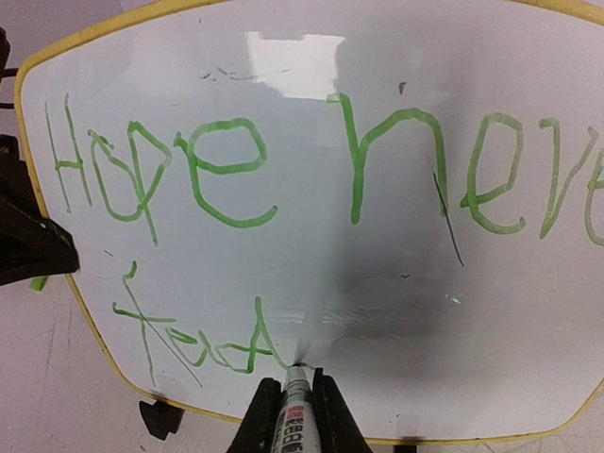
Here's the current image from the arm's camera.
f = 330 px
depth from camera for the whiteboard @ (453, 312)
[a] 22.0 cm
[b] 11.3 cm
b
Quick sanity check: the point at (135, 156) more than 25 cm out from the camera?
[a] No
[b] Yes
a
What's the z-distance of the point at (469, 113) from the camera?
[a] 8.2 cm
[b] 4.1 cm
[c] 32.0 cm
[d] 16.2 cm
a
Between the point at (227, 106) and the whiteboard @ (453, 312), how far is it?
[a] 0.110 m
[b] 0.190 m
a
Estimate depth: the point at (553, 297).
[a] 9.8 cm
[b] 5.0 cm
a
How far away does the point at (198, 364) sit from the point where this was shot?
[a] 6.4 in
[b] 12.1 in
a
